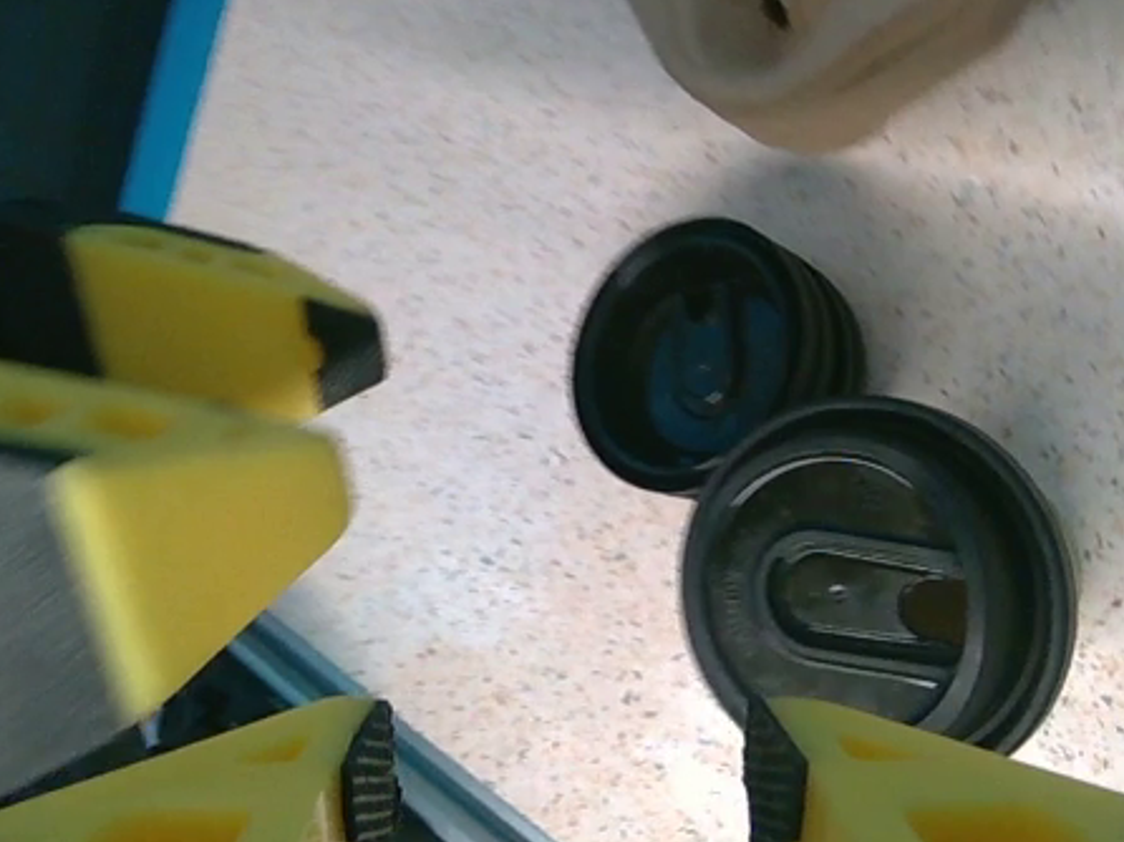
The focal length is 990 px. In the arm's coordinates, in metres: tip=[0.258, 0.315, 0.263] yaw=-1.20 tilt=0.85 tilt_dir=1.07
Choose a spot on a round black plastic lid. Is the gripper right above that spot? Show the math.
Round black plastic lid: pixel (878, 563)
Spot straight below the gripper: (955, 631)
Error right in the picture ≈ -0.016 m
Error up in the picture ≈ 0.014 m
Picture right, in the arm's axes = (cos(yaw), sin(yaw)) = (cos(-1.20), sin(-1.20)) = (0.362, -0.932)
Picture up, in the arm's axes = (-sin(yaw), cos(yaw)) = (0.932, 0.362)
Move = error right × picture right + error up × picture up = -0.016 × (0.362, -0.932) + 0.014 × (0.932, 0.362) = (0.007, 0.020) m
Target = tip + move = (0.258, 0.315) + (0.007, 0.020) = (0.265, 0.335) m
Length of the move = √(0.007² + 0.020²) = 0.021 m
Lined up (within 0.02 m)? 0.021 ≥ 0.02, so no
